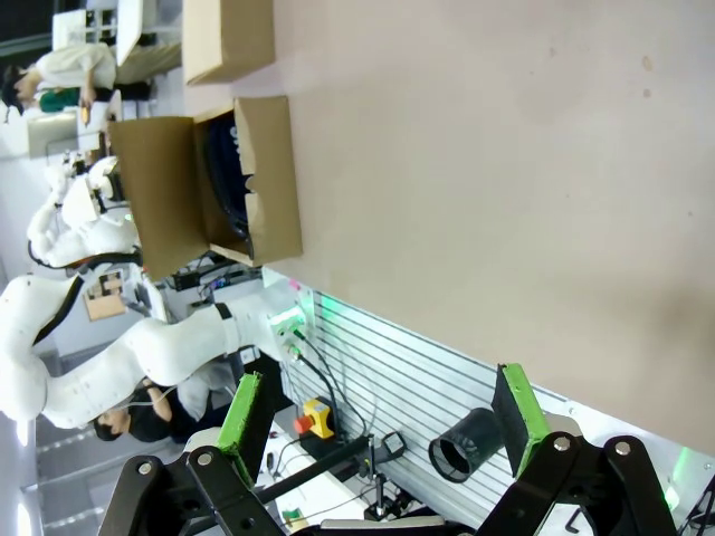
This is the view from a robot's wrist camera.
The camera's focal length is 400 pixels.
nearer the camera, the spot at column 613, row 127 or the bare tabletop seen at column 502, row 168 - The spot at column 613, row 127.
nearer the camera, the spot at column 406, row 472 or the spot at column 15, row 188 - The spot at column 406, row 472.
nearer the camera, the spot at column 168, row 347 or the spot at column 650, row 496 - The spot at column 650, row 496.
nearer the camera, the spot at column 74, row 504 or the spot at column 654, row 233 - The spot at column 654, row 233.
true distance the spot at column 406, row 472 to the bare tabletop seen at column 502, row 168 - 70.7 cm.
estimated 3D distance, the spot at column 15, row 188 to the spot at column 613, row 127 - 573.2 cm.
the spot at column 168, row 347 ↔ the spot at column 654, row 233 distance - 78.9 cm.
